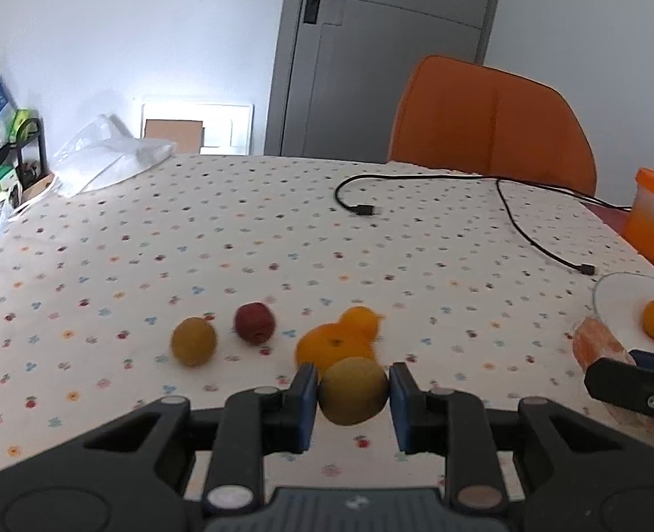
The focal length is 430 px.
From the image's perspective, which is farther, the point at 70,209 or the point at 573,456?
the point at 70,209

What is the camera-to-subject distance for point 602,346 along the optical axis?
0.530ft

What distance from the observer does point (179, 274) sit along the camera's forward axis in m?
0.295

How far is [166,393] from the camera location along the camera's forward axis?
0.206 metres

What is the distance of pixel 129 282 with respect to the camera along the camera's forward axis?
278 mm

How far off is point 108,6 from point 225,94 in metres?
0.636

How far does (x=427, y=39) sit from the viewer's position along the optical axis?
5.113ft

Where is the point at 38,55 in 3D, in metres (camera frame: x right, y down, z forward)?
(-1.206, -0.858, 1.292)

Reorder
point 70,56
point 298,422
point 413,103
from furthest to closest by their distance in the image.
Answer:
point 70,56, point 413,103, point 298,422

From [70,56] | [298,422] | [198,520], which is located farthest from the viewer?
[70,56]

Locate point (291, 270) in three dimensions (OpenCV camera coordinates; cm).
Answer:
(-2.7, 0.3, 31.9)

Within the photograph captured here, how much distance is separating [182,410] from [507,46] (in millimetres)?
1808

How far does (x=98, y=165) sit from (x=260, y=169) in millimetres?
188

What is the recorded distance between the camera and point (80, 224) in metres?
0.332

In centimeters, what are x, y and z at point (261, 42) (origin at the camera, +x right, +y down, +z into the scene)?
(-26.7, -87.2, 149.0)

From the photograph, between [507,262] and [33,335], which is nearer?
[33,335]

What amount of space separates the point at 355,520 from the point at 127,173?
43.6 centimetres

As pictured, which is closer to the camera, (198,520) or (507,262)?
(198,520)

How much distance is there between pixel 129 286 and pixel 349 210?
8.98 inches

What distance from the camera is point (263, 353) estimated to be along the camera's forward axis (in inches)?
9.56

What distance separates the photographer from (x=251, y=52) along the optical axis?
1.509 meters

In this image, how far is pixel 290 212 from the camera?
40.3 centimetres

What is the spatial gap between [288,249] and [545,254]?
0.260m
